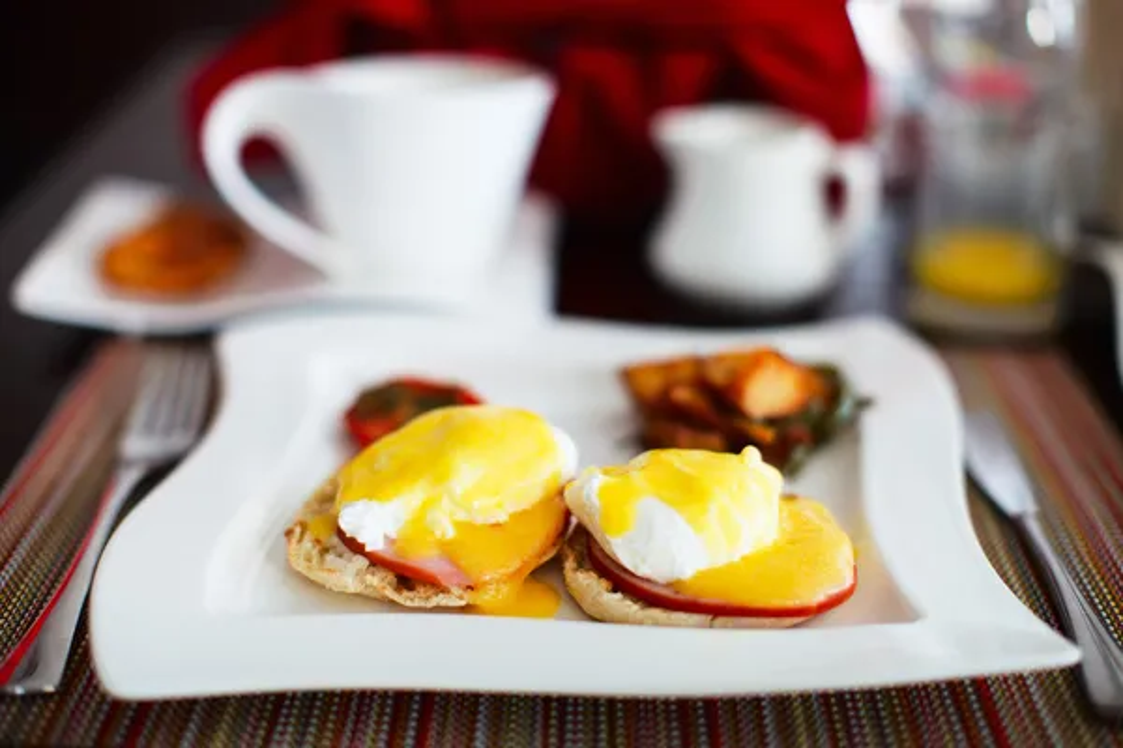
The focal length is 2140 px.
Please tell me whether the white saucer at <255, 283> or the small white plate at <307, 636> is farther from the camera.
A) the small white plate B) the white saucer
B)
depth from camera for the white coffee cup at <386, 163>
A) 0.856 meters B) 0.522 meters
A)
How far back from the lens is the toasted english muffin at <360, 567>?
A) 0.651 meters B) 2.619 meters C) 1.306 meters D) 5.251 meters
A)
